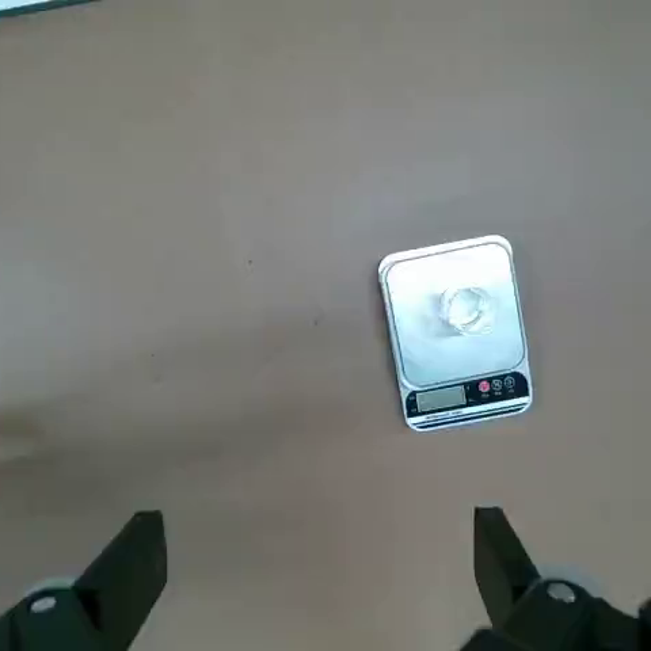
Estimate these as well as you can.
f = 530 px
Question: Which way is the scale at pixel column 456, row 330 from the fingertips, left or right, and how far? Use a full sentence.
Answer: With respect to the gripper tips, the lateral displacement of the scale at pixel column 456, row 330 is 11.8 cm to the right.

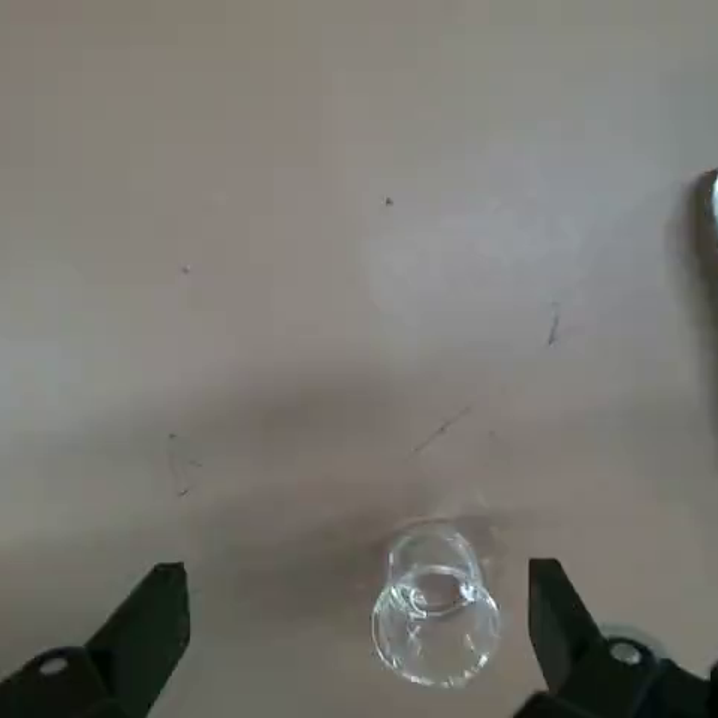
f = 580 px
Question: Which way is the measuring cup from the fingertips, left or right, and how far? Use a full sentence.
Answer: With respect to the gripper tips, the lateral displacement of the measuring cup is 2.8 cm to the right.

